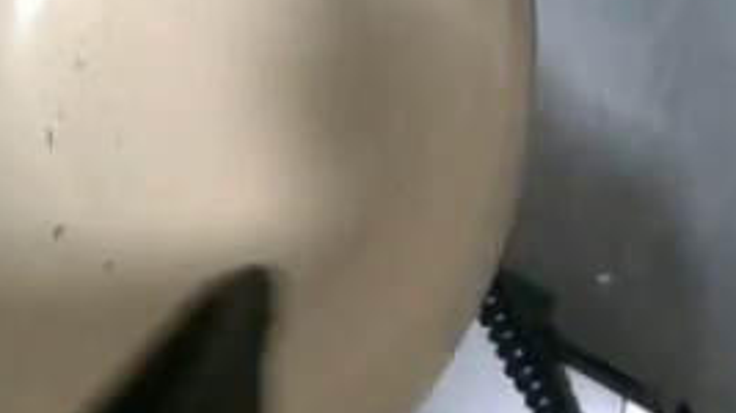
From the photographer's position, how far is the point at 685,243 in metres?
0.626

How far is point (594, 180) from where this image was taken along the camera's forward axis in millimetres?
649

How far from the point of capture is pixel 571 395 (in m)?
0.408

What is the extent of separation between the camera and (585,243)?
64.9 cm

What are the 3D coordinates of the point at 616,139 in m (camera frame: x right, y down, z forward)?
(0.180, -0.050, 0.645)

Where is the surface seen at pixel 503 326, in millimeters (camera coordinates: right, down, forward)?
(62, 55, 410)

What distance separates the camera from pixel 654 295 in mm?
632

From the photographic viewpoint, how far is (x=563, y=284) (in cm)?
65.4

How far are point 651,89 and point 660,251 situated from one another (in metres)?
0.117

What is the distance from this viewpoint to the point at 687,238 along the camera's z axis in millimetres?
626

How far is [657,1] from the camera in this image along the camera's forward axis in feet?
2.091

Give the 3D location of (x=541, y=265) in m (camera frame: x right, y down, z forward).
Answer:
(0.129, 0.043, 0.660)

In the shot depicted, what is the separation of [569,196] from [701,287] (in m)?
0.117

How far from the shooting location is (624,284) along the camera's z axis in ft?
2.097
